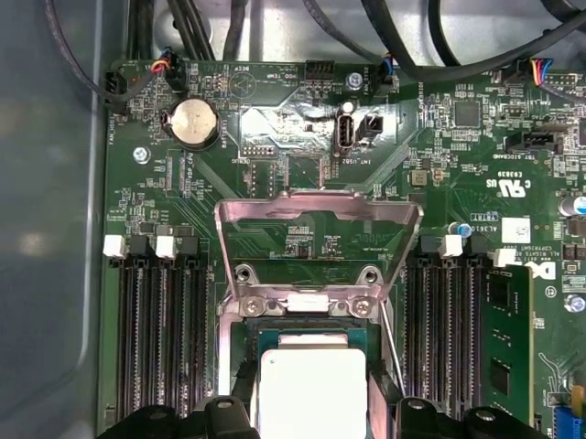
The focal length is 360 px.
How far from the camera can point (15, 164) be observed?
0.111m

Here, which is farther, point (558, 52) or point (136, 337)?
point (558, 52)

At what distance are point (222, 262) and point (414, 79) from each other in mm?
121

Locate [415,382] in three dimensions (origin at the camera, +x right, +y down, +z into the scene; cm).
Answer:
(5.4, 7.0, 15.8)

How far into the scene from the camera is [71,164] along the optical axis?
0.463 feet

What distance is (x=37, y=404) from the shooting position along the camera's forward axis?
123 millimetres

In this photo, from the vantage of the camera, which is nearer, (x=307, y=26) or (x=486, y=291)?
(x=486, y=291)

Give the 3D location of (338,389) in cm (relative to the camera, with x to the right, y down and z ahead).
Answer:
(1.9, 6.6, 14.4)

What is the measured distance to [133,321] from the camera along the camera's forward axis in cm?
15.6

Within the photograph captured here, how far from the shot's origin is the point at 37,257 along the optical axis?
12.2 centimetres

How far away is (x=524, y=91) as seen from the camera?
0.545 ft

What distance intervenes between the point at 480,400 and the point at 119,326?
16.0 cm

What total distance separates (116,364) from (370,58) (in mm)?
163

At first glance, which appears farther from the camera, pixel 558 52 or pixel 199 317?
pixel 558 52

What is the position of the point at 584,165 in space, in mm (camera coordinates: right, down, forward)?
(135, -27, 165)

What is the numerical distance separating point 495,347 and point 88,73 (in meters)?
0.203

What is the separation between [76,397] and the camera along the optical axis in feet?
0.476

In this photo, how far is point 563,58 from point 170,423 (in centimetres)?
23.2

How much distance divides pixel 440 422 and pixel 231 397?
60 mm

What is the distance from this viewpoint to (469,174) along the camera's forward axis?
0.539 ft

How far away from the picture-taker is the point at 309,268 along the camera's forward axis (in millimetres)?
161
